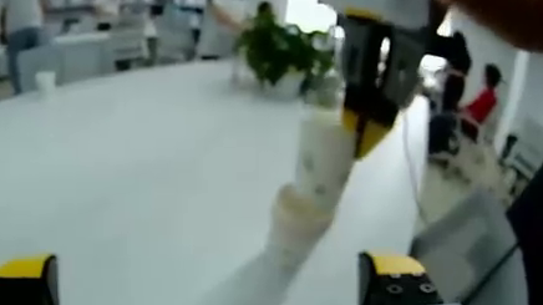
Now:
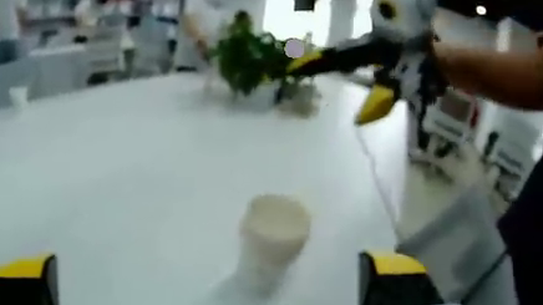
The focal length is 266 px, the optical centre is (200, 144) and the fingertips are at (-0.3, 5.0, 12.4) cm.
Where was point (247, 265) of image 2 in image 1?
[266, 254]
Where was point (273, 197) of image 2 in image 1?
[296, 187]
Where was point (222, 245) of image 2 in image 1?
[241, 236]
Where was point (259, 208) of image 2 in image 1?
[282, 199]
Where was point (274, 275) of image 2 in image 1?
[289, 269]
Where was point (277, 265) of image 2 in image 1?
[293, 258]
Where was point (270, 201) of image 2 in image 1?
[294, 191]
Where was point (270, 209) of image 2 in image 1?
[292, 201]
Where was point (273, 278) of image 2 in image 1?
[287, 271]
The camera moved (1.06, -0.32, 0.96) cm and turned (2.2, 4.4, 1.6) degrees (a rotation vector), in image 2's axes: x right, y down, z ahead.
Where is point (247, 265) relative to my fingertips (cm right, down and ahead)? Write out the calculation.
In image 1: (266, 254)
Lens distortion: too large to triangulate
Estimated depth ≈ 27.7 cm
Right of the camera ≈ 5.3 cm
Down from the camera ≈ 13.8 cm
From the fingertips = (right, down, depth) - fingertips = (5.3, 13.8, 27.7) - (-0.3, 5.0, 12.4) = (5.6, 8.8, 15.3) cm
Would the fingertips close on that exact spot? no
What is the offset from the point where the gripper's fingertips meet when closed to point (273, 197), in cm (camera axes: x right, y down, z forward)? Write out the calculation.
In image 1: (296, 187)
Lens distortion: small
Without the rotation = (296, 187) rotated by (-2.2, -4.4, -1.6) degrees = (275, 194)
Parallax in y = 194 - 197 = -3 px, too small to triangulate
Estimated depth ≈ 29.7 cm
Right of the camera ≈ 8.5 cm
Down from the camera ≈ 6.2 cm
From the fingertips = (right, down, depth) - fingertips = (8.5, 6.2, 29.7) - (-0.3, 5.0, 12.4) = (8.8, 1.2, 17.3) cm
Would the fingertips close on that exact spot? no
